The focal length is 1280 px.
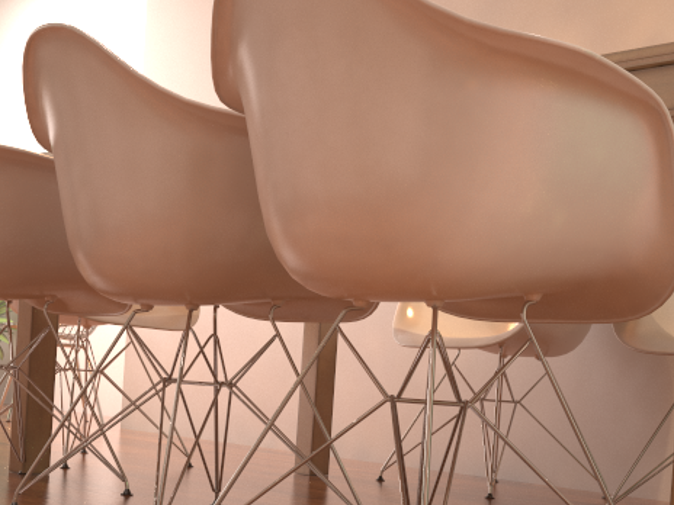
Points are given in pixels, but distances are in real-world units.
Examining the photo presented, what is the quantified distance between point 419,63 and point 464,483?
2510 mm

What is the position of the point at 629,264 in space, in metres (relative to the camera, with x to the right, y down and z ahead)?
(0.42, 0.02, 1.83)

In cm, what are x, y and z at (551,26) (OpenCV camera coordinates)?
(71, -74, 437)

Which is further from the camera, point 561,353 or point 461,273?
point 561,353

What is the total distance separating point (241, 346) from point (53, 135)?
3116mm

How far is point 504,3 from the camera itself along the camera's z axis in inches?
179

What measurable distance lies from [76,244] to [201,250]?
0.93ft

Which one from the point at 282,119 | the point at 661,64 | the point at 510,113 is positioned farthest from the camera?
the point at 661,64

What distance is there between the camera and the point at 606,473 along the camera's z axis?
3.95m

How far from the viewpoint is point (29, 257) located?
2.76 metres

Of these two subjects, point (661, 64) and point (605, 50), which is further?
point (605, 50)

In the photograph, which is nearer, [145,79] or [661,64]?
[661,64]

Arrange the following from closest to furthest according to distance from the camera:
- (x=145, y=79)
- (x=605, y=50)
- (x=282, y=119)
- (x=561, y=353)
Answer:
(x=282, y=119), (x=145, y=79), (x=561, y=353), (x=605, y=50)

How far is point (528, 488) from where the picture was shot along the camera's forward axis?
394cm

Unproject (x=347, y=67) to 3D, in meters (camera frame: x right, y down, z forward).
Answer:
(0.01, -0.23, 1.67)

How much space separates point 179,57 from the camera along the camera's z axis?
6043 mm

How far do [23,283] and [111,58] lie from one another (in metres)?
0.77

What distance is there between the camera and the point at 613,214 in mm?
1770

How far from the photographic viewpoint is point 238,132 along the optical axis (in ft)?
7.21

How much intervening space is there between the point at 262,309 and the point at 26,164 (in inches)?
22.3

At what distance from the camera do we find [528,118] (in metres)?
1.65

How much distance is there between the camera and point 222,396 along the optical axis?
551 cm

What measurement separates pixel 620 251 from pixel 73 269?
141cm
